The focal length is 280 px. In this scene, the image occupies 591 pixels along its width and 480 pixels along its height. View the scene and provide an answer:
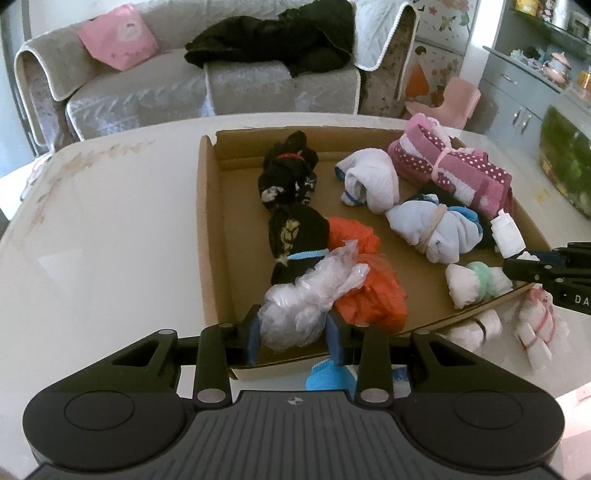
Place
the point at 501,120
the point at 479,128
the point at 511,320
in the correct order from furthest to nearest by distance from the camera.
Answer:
the point at 479,128 → the point at 501,120 → the point at 511,320

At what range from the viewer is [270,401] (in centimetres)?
5.9

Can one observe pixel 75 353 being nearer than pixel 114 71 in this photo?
Yes

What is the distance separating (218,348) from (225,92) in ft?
3.237

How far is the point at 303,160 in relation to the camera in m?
0.236

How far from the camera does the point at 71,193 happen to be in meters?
0.261

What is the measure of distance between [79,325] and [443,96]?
5.395 feet

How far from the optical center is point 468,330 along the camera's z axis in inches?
6.70

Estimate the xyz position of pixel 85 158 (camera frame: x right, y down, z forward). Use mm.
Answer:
(-310, -139, 307)

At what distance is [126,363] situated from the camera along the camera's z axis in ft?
0.237

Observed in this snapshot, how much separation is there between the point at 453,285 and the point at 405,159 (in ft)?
0.473

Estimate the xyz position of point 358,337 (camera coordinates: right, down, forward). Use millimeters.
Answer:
(24, 32, 100)

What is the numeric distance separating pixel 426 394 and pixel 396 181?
210 mm

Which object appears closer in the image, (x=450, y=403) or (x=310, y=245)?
(x=450, y=403)

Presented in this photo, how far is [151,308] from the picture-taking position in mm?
189

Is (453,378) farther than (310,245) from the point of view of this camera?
No

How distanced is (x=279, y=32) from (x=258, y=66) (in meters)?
0.166

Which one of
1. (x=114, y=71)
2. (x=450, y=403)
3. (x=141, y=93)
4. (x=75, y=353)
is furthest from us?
(x=114, y=71)

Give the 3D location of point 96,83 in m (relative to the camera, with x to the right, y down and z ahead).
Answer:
(-0.828, -0.703, 0.766)

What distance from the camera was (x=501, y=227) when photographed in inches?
7.93

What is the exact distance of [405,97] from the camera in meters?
1.174

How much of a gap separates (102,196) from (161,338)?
26.3cm

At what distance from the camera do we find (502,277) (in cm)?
19.2
